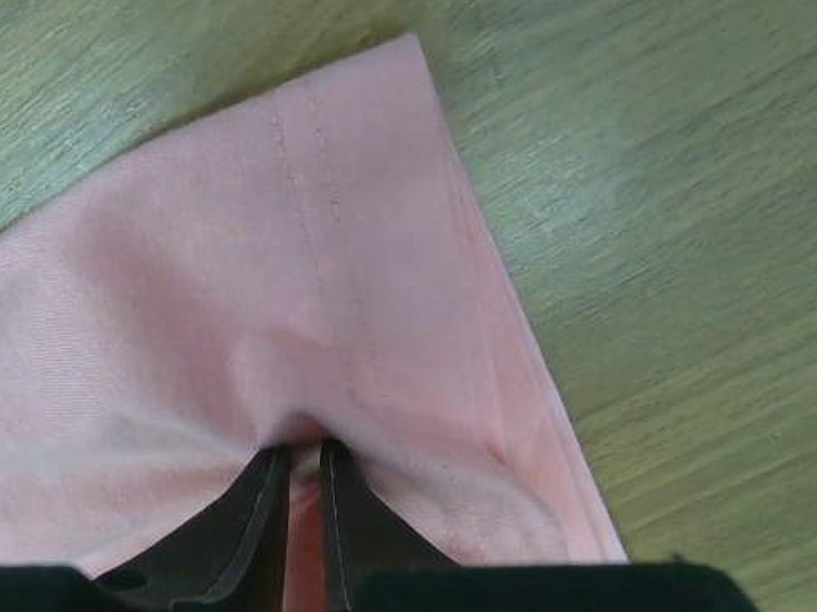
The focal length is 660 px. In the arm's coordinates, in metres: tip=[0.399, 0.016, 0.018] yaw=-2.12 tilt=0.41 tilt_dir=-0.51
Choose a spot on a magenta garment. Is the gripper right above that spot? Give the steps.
Magenta garment: pixel (280, 273)
Going straight down, the gripper lands at: (304, 452)
Gap right in the picture ≈ -0.004 m
Gap up in the picture ≈ 0.043 m
Picture right, in the arm's axes = (cos(yaw), sin(yaw)) = (cos(-2.12), sin(-2.12)) = (-0.522, -0.853)
Picture up, in the arm's axes = (-sin(yaw), cos(yaw)) = (0.853, -0.522)
Move = gap right · picture right + gap up · picture up = -0.004 · (-0.522, -0.853) + 0.043 · (0.853, -0.522) = (0.039, -0.019) m
Goal = tip + move = (0.399, 0.016) + (0.039, -0.019) = (0.438, -0.003) m
Length of the move = √(0.039² + (-0.019)²) = 0.043 m
Lined up (within 0.02 m)? 0.043 ≥ 0.02, so no
